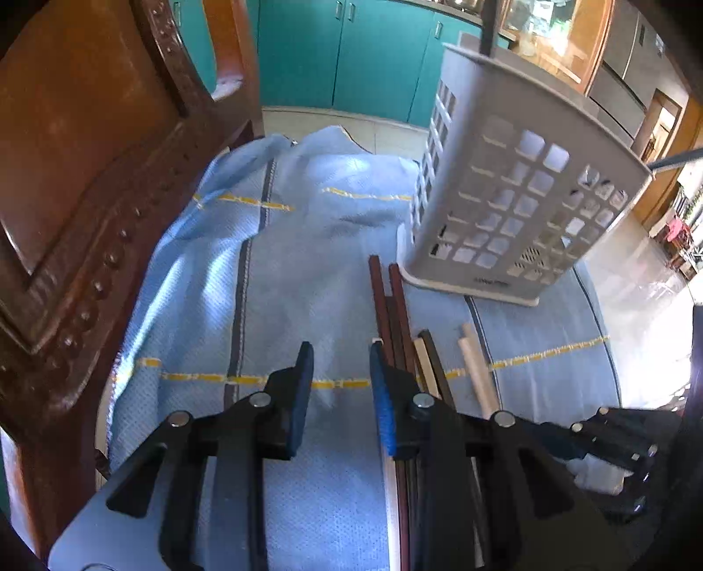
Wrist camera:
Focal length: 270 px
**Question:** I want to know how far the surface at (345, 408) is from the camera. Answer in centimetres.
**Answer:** 13.5 centimetres.

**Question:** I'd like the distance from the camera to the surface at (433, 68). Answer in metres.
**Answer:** It's 0.983 metres away.

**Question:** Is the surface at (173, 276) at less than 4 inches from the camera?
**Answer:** No.

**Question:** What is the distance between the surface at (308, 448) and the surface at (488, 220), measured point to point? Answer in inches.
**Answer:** Estimated: 6.2 inches.

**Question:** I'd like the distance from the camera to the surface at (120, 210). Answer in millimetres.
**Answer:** It's roughly 85 millimetres from the lens.

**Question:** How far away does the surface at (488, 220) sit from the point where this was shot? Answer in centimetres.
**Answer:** I'd estimate 13.2 centimetres.

